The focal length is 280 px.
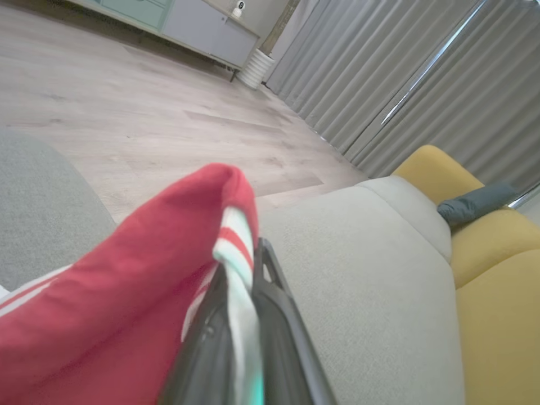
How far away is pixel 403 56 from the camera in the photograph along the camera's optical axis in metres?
3.144

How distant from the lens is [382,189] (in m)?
1.514

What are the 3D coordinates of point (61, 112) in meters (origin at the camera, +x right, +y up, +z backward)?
(-0.771, 0.336, -0.977)

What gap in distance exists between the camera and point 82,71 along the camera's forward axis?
4.231ft

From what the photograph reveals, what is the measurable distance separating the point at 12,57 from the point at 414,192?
2298mm

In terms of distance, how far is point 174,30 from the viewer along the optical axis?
2069 millimetres

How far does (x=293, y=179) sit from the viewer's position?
1.908 meters

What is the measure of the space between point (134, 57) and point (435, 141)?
2.923 metres

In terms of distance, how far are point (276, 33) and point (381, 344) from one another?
3.350 meters

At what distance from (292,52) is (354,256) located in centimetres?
372.9

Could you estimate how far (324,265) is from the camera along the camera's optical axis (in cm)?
53.0

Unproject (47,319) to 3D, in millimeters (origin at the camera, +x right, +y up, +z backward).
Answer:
(-70, -37, -78)

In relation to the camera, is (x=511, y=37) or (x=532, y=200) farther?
(x=511, y=37)

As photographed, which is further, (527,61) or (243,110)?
(527,61)

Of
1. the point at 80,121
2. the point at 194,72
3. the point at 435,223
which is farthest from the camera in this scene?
the point at 194,72

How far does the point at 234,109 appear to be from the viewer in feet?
7.459

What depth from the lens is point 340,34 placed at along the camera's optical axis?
3.426 meters
